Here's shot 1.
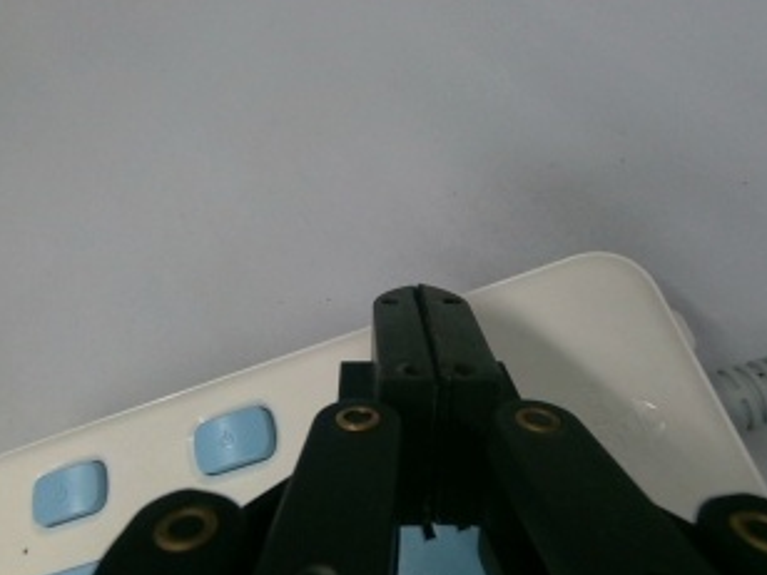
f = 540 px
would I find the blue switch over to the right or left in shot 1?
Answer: left
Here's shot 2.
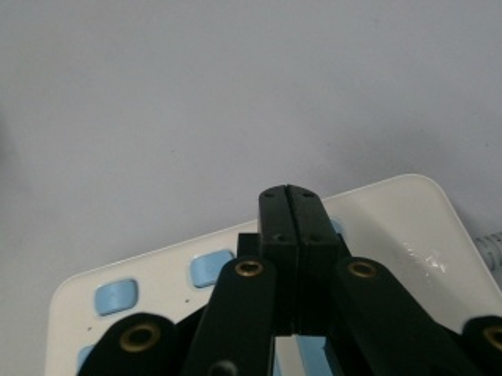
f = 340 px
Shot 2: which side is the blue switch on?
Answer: left
